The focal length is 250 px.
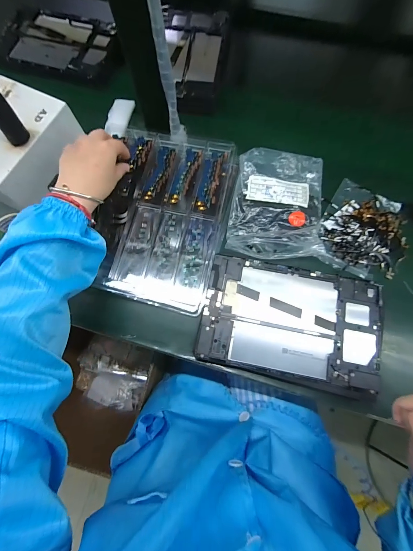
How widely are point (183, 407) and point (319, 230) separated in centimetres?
39.1

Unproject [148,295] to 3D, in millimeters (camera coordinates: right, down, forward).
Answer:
(-86, 30, 376)

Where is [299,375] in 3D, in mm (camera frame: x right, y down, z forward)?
(121, 130, 332)

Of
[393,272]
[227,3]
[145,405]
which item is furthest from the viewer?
[227,3]

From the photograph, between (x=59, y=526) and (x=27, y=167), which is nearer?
(x=59, y=526)

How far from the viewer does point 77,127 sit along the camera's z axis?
39.4 centimetres

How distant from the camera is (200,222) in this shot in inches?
15.17

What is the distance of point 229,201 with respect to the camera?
40.4cm

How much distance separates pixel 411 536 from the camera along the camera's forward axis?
0.254 meters

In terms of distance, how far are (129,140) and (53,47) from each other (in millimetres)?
312

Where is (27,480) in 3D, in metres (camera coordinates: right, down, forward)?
(-0.132, 0.150, 0.187)

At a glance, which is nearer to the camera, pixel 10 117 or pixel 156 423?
pixel 10 117

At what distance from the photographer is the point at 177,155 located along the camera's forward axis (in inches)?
16.63

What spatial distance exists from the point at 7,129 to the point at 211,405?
0.515 metres

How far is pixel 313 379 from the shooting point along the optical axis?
33.1 centimetres

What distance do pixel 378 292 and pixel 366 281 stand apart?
0.021 metres

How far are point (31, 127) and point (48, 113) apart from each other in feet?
0.102

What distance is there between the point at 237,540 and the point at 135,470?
0.219m

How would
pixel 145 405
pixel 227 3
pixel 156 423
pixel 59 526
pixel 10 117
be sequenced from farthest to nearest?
pixel 227 3 → pixel 145 405 → pixel 156 423 → pixel 10 117 → pixel 59 526

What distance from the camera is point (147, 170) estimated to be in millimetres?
410

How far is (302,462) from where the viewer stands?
383mm

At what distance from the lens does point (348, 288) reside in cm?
35.7

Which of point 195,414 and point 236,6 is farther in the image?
point 236,6
